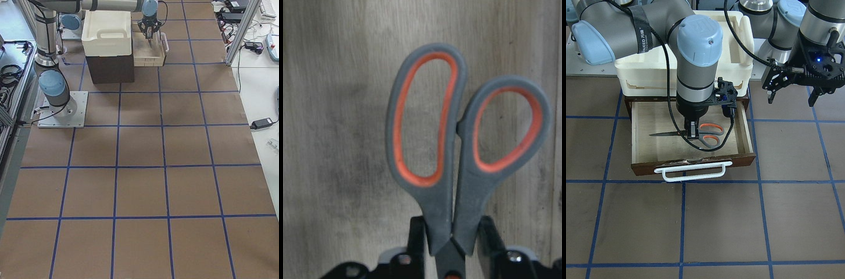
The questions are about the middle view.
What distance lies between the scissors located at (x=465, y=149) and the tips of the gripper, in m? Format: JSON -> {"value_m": 0.056}
